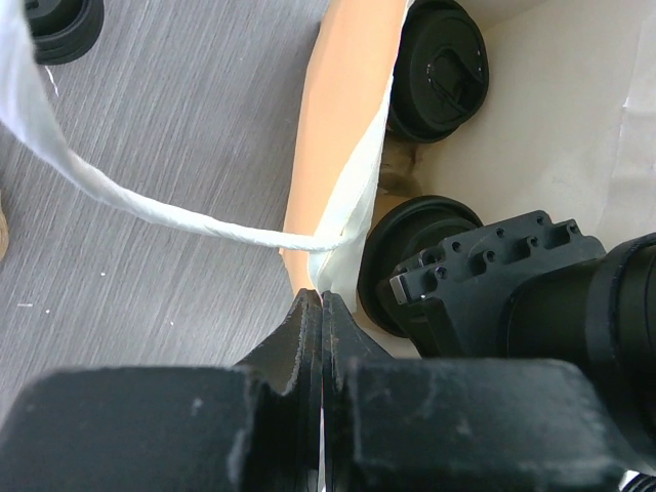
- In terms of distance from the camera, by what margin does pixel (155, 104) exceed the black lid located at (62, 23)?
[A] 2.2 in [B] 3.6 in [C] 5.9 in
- [A]
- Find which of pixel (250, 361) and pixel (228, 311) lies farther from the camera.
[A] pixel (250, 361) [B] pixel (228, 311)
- [B]
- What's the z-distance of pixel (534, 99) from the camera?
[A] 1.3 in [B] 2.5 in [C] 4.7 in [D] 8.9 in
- [D]
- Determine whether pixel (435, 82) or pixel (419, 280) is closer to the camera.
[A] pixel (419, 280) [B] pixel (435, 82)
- [A]
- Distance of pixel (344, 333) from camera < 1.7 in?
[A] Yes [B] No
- [B]
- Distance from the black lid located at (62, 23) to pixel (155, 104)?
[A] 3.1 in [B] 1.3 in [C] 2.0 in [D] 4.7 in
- [A]
